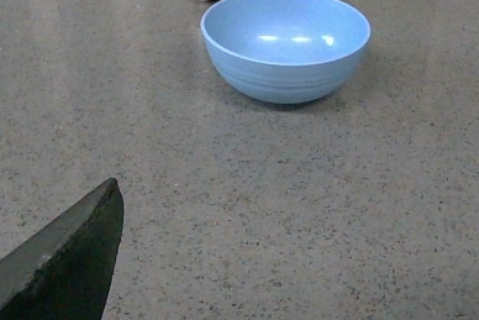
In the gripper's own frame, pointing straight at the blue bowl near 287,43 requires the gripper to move down.
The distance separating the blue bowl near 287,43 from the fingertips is 359 mm.
